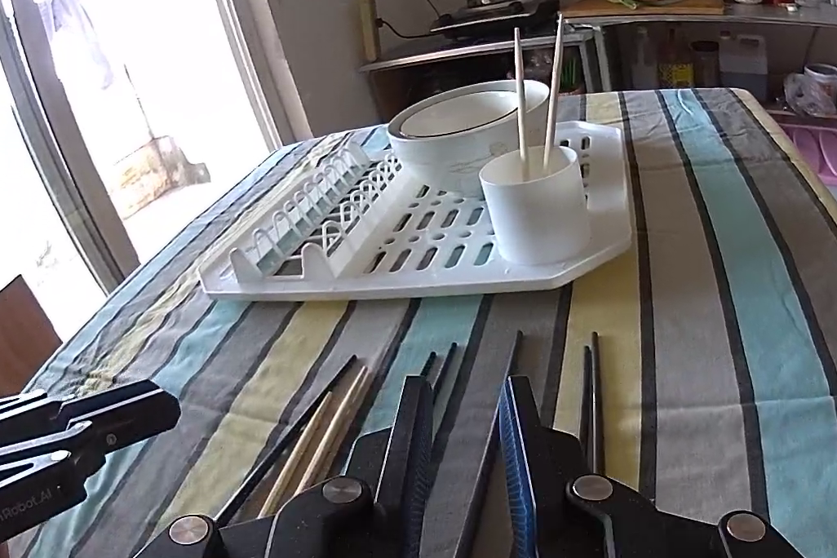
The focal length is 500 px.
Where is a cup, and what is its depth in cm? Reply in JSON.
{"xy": [539, 214], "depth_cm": 31.3}
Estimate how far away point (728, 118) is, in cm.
49.5
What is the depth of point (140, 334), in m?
0.41
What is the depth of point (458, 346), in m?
0.30
